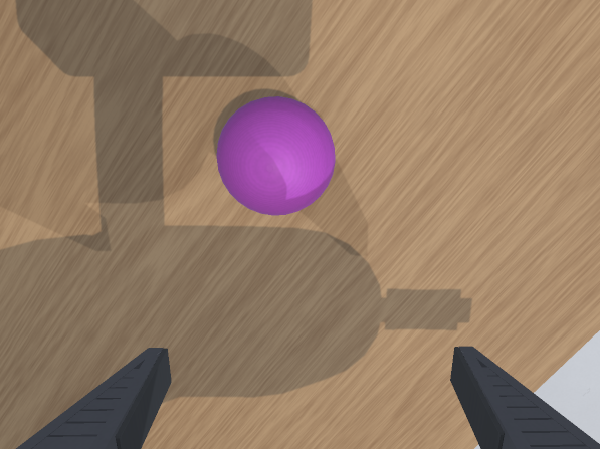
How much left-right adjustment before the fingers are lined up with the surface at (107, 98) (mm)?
left by 61 mm

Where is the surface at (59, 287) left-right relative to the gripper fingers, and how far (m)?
left by 0.087 m

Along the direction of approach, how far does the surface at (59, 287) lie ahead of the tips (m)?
0.035 m

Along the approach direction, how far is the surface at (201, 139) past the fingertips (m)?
0.035 m

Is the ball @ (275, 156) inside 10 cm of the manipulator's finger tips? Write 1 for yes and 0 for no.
1

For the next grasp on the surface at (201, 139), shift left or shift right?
left

